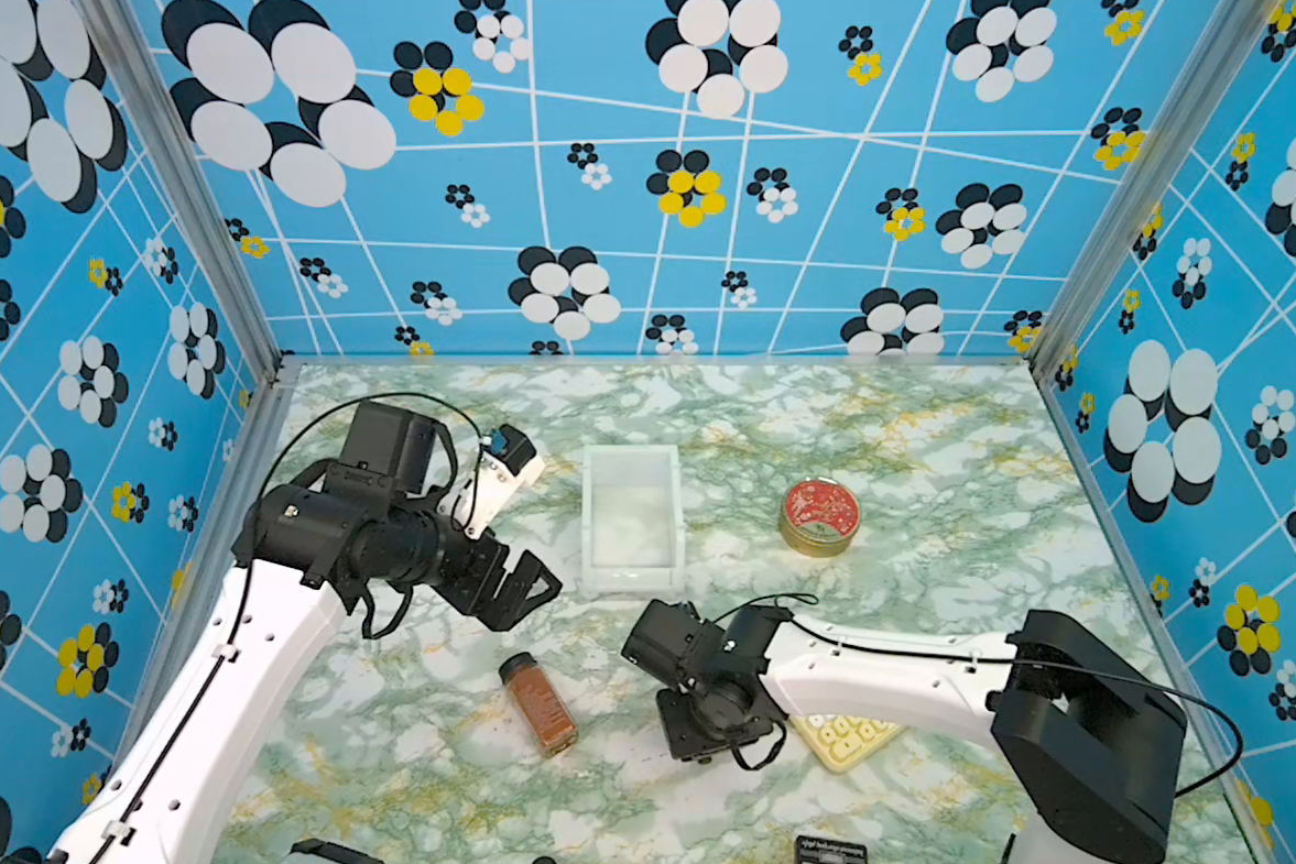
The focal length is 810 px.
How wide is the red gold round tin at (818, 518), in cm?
9.9
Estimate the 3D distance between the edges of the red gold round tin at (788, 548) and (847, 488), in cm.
11.1
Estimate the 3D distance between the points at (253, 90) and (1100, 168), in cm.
103.3
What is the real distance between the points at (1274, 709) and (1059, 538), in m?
0.269
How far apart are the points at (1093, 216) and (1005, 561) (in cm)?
47.2
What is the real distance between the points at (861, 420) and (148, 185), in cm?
96.6
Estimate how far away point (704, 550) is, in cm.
101.6
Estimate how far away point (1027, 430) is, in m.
1.137
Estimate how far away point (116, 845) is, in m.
0.396
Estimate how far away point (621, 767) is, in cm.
85.7
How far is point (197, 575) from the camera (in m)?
1.054
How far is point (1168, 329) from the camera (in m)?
0.991
